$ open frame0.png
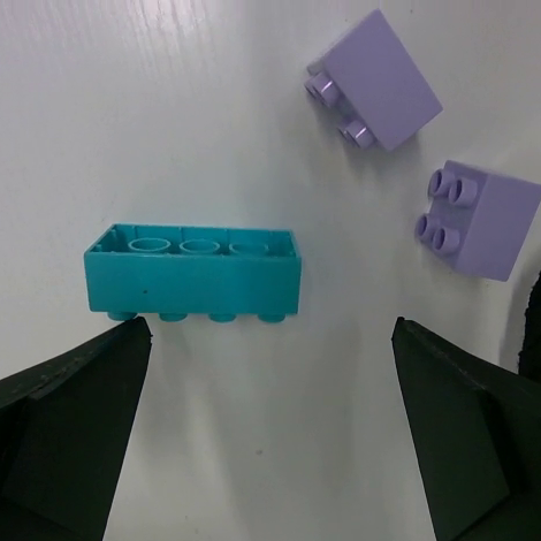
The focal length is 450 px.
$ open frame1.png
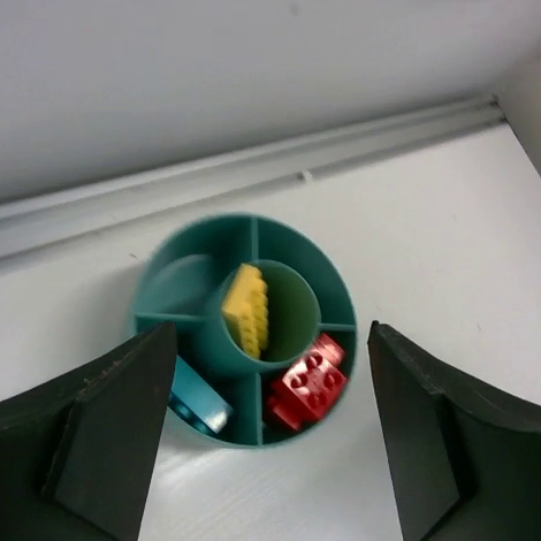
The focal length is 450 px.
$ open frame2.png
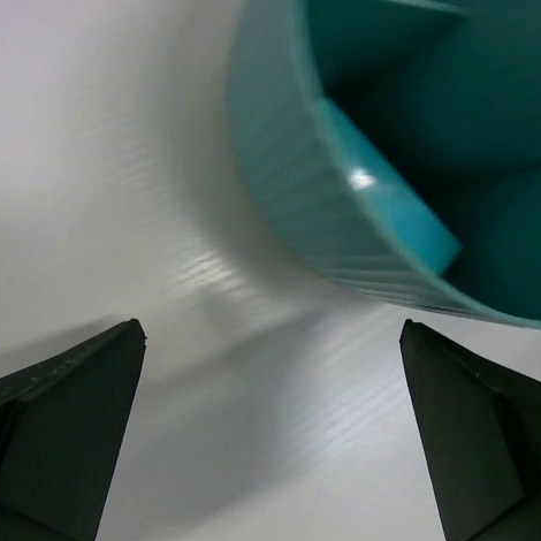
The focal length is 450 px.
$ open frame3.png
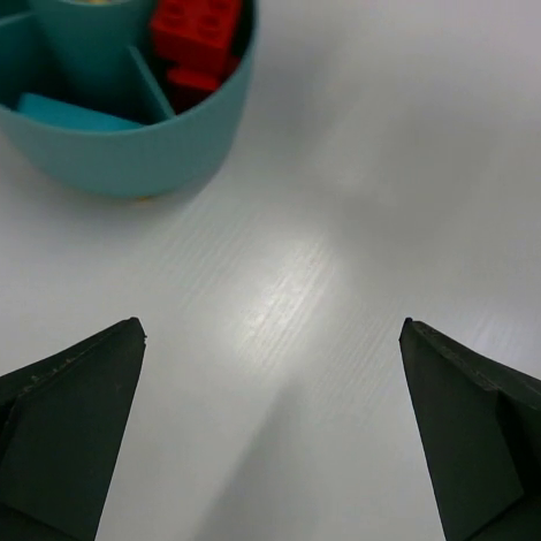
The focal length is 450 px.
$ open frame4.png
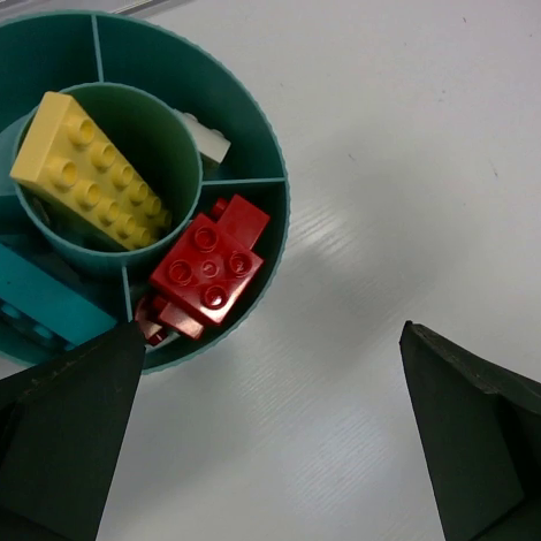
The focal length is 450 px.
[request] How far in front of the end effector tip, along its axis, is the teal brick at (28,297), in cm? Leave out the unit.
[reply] 3.6
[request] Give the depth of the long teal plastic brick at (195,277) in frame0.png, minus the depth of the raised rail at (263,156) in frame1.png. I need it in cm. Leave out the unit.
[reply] -34.5
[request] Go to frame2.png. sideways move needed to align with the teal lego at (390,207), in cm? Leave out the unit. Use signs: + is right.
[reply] +3.6
